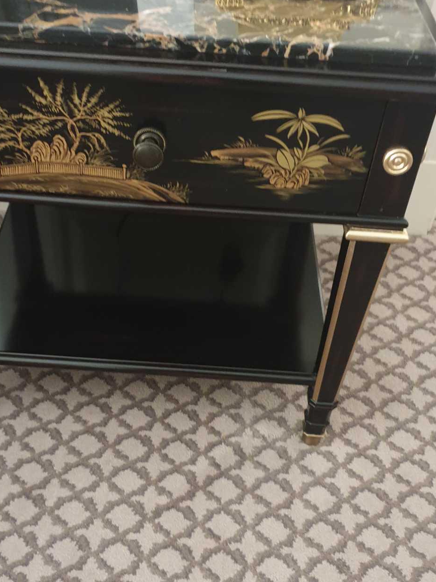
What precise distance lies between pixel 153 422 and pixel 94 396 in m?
0.10

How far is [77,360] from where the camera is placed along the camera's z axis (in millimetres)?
996

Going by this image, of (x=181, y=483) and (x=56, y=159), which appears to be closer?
(x=56, y=159)

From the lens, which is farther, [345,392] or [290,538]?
[345,392]

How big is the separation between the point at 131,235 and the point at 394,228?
0.47 m

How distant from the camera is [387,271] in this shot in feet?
4.67

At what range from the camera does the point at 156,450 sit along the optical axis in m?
1.05

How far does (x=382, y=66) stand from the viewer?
73 cm

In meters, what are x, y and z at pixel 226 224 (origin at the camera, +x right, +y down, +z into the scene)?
(0.01, -0.11, 1.21)

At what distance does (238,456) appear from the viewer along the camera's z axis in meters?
1.05

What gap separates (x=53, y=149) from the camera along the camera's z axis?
774 millimetres

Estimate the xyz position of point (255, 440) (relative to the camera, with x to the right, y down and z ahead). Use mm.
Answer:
(57, 225, 1080)

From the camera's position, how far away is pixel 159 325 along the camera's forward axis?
3.42 ft

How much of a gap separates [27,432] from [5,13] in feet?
1.94

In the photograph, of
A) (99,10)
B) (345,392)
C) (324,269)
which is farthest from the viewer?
(324,269)

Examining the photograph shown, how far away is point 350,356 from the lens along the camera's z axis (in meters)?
0.97

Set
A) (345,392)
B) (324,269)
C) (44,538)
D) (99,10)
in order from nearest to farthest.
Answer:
(99,10)
(44,538)
(345,392)
(324,269)

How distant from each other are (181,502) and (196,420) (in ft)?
0.49

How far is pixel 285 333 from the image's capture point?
3.46 feet

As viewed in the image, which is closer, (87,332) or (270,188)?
(270,188)

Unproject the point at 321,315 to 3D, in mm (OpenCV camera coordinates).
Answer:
(153, 38, 1090)

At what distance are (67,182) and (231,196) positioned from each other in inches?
7.2

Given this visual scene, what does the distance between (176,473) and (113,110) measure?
1.73 ft
